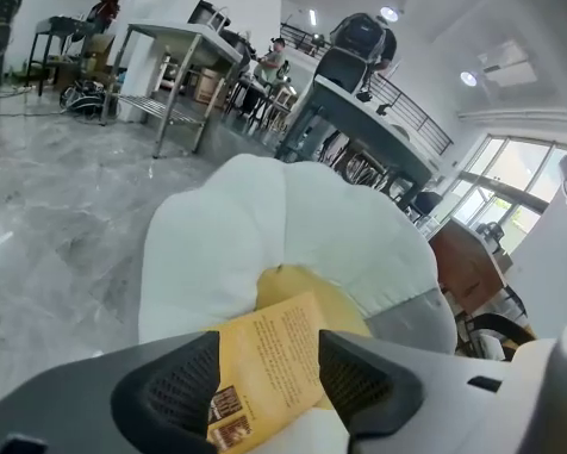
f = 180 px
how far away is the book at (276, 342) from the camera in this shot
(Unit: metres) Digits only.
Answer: 0.227
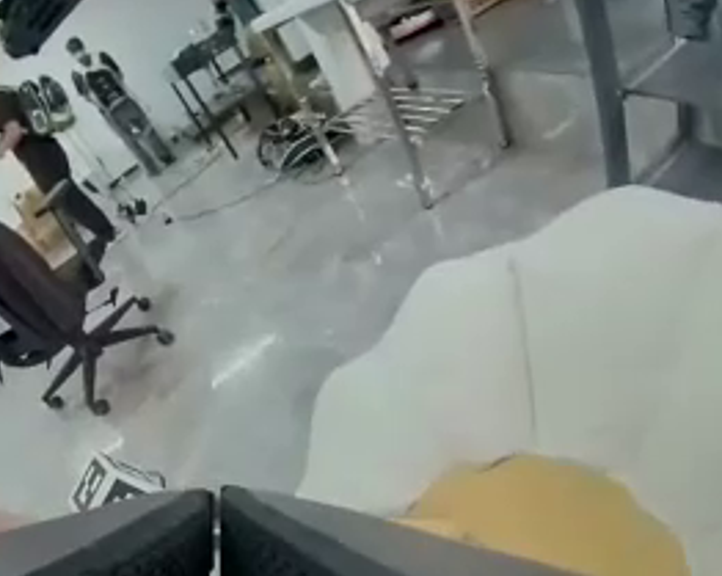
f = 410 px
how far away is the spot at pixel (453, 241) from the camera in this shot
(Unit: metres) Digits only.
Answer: 1.391
